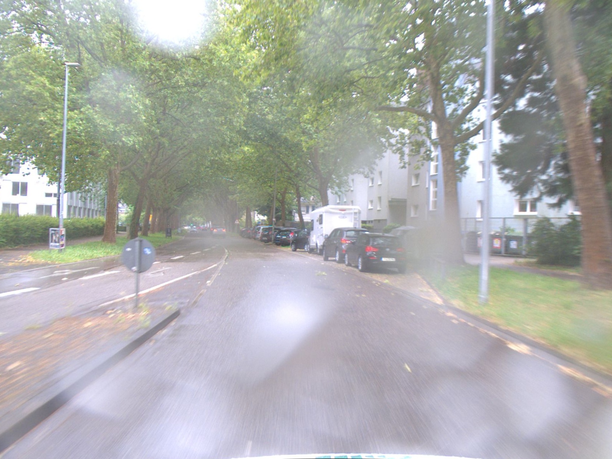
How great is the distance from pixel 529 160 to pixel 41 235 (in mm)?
32009

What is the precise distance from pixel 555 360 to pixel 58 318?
22.7ft

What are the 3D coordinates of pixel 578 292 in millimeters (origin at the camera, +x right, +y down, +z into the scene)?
(5763, 1261, 12856)

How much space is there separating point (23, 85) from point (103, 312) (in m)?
25.3

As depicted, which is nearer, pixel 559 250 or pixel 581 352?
pixel 581 352

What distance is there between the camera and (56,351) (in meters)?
6.80

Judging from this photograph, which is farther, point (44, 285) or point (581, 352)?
point (44, 285)

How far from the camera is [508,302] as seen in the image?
1109 centimetres

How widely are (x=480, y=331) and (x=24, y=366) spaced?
6.22m

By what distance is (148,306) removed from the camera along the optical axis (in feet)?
34.8

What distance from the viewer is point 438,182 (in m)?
48.4

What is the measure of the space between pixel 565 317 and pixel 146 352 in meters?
6.19

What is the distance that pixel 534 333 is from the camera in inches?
332

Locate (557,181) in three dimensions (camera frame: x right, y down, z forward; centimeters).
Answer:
(1216, -221, 2935)

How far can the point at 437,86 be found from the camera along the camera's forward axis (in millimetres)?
21323

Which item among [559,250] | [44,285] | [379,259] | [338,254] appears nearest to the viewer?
[44,285]

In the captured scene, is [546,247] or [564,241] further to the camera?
[546,247]

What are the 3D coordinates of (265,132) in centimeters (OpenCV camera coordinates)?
(-333, -769, 5128)

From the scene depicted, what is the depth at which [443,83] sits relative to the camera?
23.2m

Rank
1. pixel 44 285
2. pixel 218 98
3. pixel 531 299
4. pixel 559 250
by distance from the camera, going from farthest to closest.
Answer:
pixel 218 98 > pixel 559 250 > pixel 44 285 > pixel 531 299

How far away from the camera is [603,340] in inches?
287

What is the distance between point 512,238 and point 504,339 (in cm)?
3054

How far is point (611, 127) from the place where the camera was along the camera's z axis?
2153 centimetres
